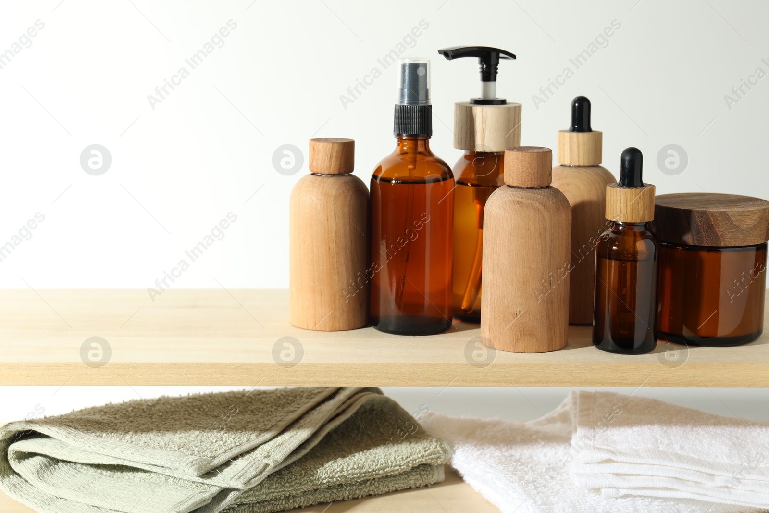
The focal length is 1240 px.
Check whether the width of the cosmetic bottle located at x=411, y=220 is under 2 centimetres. no
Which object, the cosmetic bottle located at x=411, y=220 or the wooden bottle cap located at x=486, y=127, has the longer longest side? cosmetic bottle
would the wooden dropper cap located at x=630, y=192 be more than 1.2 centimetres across yes
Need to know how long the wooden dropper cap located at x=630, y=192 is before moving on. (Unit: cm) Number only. 4.1
